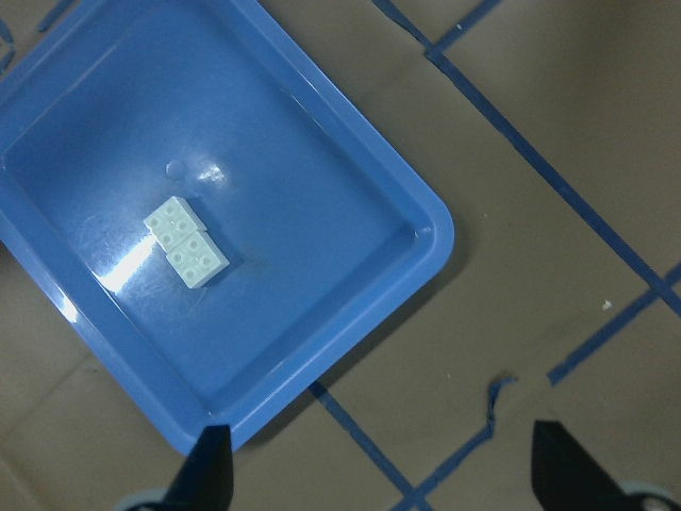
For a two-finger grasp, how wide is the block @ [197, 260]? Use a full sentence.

The width of the block @ [197, 260] is 3.6 centimeters.

